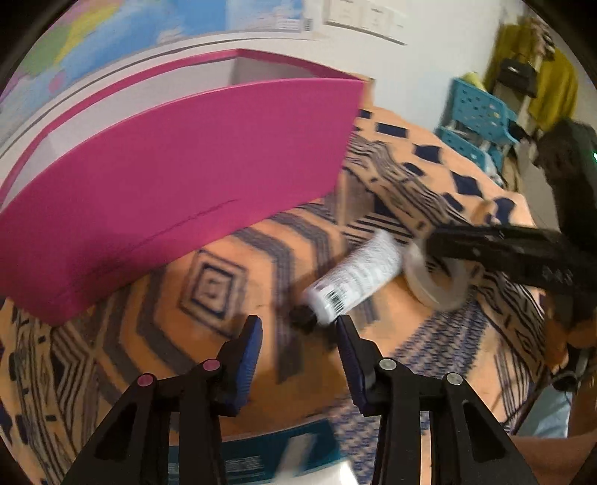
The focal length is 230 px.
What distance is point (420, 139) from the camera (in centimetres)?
30.4

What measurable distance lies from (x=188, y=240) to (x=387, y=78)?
0.577 m

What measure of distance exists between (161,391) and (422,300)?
6.15 inches

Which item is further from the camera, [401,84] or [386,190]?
[401,84]

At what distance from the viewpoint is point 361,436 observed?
93 millimetres

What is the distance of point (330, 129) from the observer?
0.136 metres

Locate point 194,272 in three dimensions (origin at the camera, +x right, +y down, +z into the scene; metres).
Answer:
(-0.071, 0.007, 0.143)

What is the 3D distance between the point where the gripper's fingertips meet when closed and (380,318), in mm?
51

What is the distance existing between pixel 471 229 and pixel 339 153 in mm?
114

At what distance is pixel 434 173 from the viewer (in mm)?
244

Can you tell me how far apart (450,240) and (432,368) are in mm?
82

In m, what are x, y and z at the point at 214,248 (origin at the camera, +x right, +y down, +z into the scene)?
(-0.060, -0.010, 0.156)

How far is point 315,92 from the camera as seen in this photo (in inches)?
4.14

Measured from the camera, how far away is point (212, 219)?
14.2 cm

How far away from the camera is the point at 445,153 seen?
28.5 cm

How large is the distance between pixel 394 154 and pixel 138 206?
0.925 feet

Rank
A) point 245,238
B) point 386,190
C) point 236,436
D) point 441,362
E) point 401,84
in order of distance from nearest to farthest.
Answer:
point 236,436 → point 441,362 → point 245,238 → point 386,190 → point 401,84

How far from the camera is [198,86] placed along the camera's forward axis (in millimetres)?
224

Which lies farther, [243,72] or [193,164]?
[243,72]

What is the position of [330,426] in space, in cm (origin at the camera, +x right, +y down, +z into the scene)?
(1.4, 7.3, 8.3)

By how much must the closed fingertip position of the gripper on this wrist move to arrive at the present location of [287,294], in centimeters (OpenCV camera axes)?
(-0.7, -1.5, 1.0)

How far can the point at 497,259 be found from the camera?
98 mm

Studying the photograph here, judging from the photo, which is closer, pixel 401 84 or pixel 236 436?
pixel 236 436

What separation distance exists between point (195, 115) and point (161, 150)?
23mm

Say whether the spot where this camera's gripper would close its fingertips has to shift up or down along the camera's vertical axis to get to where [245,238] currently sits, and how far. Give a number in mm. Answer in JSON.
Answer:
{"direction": "up", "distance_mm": 52}

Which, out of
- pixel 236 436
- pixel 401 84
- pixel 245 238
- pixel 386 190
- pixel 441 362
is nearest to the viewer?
pixel 236 436

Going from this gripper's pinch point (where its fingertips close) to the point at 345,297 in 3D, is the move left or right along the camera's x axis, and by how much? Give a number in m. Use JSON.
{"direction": "right", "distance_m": 0.025}
